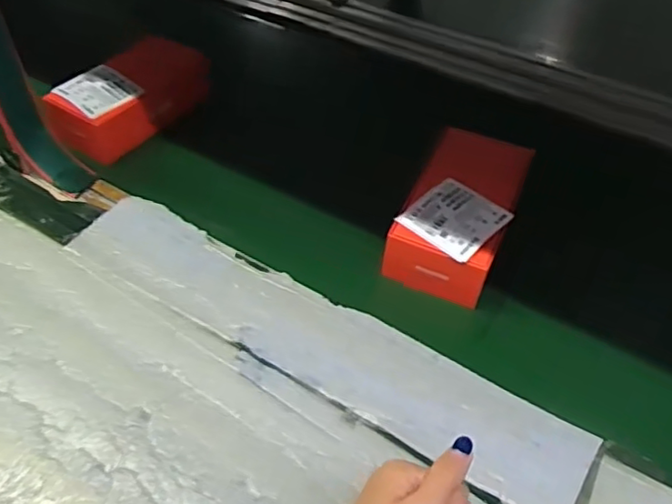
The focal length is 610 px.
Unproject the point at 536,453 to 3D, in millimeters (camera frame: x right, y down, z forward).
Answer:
(149, 150, 463)

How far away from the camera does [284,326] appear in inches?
20.93

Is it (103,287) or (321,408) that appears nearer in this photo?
(321,408)

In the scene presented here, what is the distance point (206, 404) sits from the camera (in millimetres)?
477

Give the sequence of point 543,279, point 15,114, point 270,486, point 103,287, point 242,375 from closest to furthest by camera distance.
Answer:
point 270,486
point 242,375
point 103,287
point 15,114
point 543,279

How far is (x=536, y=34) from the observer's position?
185.1cm

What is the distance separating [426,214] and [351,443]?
0.215 metres

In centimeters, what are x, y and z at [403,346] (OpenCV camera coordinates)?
(5.6, 7.9, 51.8)

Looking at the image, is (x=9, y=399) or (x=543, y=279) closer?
(x=9, y=399)

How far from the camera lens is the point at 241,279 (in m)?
0.557

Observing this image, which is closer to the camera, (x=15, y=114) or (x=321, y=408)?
(x=321, y=408)

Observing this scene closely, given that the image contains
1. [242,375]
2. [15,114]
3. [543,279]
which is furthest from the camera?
[543,279]

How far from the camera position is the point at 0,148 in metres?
0.650

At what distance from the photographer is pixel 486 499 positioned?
1.441 feet

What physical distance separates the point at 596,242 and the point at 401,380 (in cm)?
47.2

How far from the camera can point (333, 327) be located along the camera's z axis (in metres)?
0.529

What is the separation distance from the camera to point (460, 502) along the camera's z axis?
1.190 feet

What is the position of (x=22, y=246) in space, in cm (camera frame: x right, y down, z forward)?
(-30.3, -0.6, 57.4)

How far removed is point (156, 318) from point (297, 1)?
61.5 centimetres

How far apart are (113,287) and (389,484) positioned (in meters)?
0.323

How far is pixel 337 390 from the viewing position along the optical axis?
491mm

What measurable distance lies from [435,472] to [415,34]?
0.727m

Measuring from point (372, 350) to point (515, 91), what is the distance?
19.10 inches
